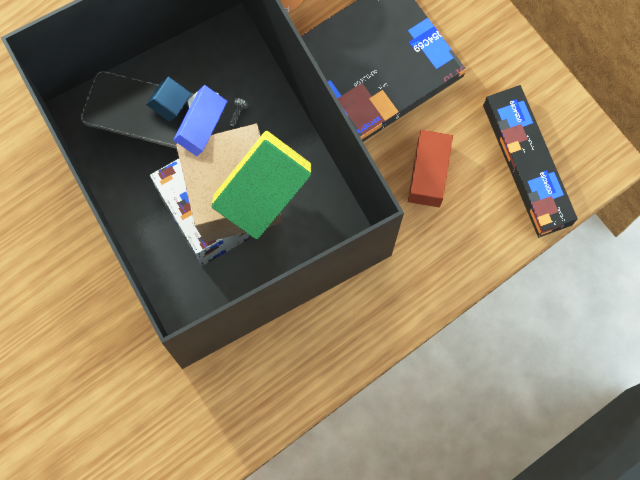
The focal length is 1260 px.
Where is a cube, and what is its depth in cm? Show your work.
Location: (168, 99)
Endpoints: (158, 113), (179, 84)
Size in the image = √((179 − 158)² + (113 − 84)²) = 36 px
Physical size ≈ 4.4 cm
Depth = focal length × physical size ÷ size in the image = 1260 × 4.4 ÷ 36 = 154.0 cm
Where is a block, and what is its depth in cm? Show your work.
Location: (200, 120)
Endpoints: (187, 114), (214, 127)
Size in the image = √((214 − 187)² + (127 − 114)²) = 30 px
Physical size ≈ 3.5 cm
Depth = focal length × physical size ÷ size in the image = 1260 × 3.5 ÷ 30 = 147.0 cm
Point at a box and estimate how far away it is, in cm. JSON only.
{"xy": [382, 60], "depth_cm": 162.7}
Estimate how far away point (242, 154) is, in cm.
145.9
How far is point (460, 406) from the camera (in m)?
2.386
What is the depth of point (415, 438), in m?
2.372
